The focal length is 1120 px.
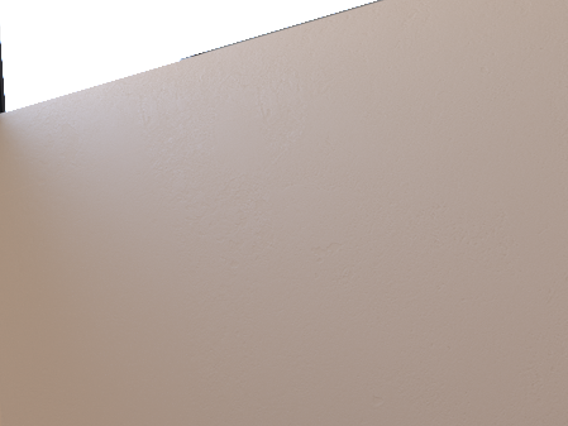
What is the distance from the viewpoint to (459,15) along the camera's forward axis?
2424 mm

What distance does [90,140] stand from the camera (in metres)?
2.74

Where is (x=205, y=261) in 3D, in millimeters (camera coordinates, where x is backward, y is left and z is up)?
(-2542, 178, -109)

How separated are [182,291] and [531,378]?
0.80 meters

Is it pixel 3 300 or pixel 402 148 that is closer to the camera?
pixel 402 148

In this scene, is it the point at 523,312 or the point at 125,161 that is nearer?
the point at 523,312

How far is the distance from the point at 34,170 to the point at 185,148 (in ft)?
1.41

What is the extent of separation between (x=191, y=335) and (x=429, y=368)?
55cm

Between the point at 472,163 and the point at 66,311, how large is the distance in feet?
3.36

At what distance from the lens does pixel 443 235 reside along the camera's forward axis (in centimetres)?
233

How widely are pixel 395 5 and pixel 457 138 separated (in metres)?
0.35

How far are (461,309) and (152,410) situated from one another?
0.74m

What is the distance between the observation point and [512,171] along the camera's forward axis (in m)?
2.30

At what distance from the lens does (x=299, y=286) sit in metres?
2.44

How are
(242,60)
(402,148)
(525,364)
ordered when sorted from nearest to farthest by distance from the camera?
(525,364) → (402,148) → (242,60)

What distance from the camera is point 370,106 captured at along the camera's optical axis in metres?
2.46

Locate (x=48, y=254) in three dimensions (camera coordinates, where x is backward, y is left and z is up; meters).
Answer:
(-2.72, 0.57, -0.10)

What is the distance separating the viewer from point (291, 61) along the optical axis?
101 inches

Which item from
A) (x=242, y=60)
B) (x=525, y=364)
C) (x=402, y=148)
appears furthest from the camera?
(x=242, y=60)

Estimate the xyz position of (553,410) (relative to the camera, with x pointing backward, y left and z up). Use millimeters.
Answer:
(-2179, -512, -375)

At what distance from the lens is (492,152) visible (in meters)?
2.32

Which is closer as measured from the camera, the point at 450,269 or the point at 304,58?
the point at 450,269

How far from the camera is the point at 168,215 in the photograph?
2.61 m
